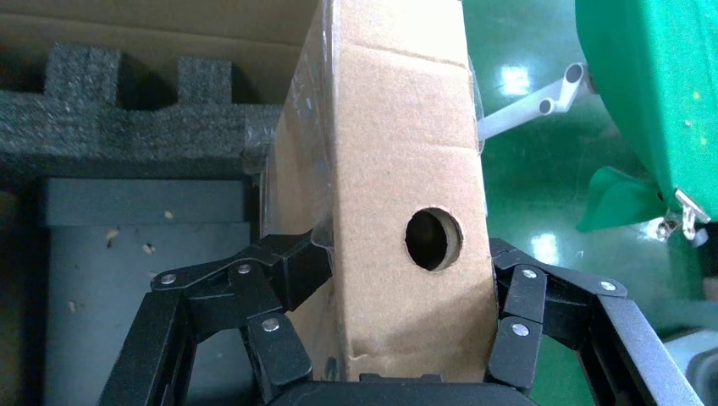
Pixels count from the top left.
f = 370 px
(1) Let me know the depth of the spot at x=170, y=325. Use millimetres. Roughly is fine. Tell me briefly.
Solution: Maybe 88 mm.
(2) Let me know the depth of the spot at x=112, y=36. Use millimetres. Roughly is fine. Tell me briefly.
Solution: Maybe 263 mm.
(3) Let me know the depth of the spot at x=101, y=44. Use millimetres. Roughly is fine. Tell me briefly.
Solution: Maybe 268 mm.
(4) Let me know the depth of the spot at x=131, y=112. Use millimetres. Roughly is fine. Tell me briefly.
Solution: Maybe 269 mm.
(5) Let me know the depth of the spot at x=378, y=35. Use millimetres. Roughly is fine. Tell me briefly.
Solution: Maybe 116 mm.
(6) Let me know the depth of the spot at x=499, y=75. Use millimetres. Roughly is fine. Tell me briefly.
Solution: Maybe 1142 mm.
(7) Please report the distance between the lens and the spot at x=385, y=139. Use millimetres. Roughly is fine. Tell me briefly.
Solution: I'd estimate 112 mm.
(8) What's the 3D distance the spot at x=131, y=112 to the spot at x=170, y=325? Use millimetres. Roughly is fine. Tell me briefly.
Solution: The distance is about 239 mm.
